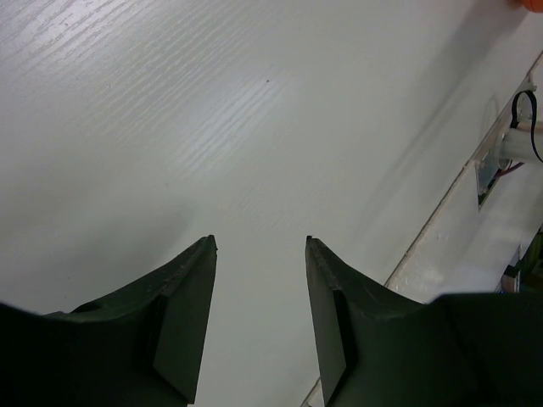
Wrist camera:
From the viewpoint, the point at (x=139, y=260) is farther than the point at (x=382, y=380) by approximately 14.6 cm.
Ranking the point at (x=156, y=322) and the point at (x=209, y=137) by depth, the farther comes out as the point at (x=209, y=137).
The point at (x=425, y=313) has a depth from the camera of 4.0 cm.
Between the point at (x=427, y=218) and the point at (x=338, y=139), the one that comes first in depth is the point at (x=338, y=139).
